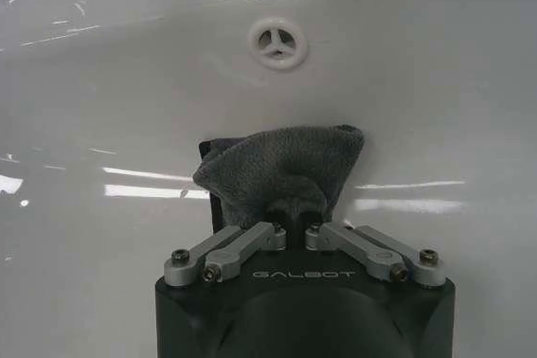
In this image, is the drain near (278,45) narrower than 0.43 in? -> no
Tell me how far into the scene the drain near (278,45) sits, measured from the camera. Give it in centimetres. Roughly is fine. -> 16 cm
